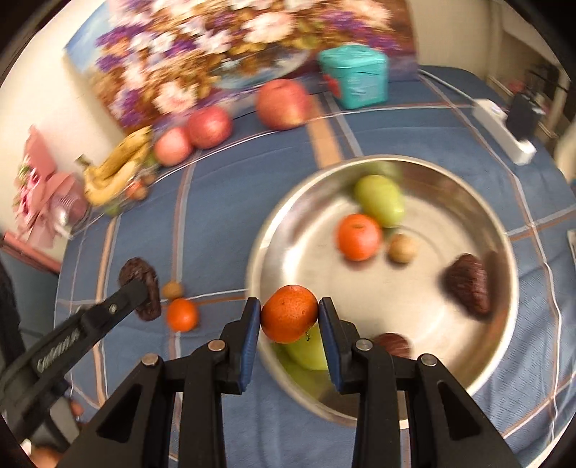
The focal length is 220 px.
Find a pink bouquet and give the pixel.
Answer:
(39, 201)

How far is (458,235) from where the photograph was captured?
0.161 m

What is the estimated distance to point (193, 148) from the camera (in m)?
0.336

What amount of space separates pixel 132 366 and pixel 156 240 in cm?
19.0

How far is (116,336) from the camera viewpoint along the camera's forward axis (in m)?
0.247

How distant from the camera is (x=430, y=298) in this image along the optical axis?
0.157m

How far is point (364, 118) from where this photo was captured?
24.9 centimetres

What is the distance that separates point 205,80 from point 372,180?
1.058 ft

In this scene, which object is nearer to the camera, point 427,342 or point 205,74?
point 427,342

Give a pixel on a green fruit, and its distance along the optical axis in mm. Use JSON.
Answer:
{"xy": [379, 199], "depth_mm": 169}

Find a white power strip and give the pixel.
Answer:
(504, 129)

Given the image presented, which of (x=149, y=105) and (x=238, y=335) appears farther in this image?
(x=149, y=105)

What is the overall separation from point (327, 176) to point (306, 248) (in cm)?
7.1

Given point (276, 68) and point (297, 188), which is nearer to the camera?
point (297, 188)

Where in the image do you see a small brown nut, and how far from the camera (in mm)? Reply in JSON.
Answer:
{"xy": [401, 248], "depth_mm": 161}

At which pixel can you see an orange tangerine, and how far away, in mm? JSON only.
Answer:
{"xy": [289, 313], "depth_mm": 108}

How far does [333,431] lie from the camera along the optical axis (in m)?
0.136

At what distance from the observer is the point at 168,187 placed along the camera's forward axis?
32.1 cm

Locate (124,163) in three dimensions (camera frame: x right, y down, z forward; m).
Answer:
(-0.312, -0.159, 0.315)

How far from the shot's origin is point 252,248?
0.227 meters

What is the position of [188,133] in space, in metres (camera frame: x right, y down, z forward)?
(-0.162, -0.186, 0.302)

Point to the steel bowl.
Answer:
[504,341]

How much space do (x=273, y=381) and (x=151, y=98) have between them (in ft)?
1.545
